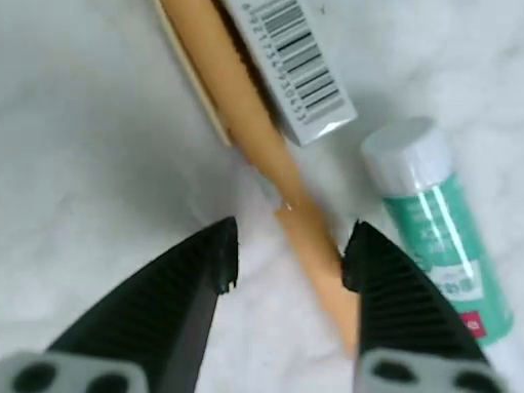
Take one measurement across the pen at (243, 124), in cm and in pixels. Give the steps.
True span ~ 1.3 cm
Opposite edges: (228, 132), (267, 113)
Span in pixels = sqrt((267 - 228)**2 + (132 - 113)**2) = 43 px
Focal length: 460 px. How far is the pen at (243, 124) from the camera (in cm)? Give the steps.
Depth = focal length * true span / span in pixels = 460 * 1.3 / 43 = 13.9 cm
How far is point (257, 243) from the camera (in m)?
0.150
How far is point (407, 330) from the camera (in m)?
0.090
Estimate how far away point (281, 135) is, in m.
0.140
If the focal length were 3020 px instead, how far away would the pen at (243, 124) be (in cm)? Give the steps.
Depth = focal length * true span / span in pixels = 3020 * 1.3 / 43 = 91.3 cm
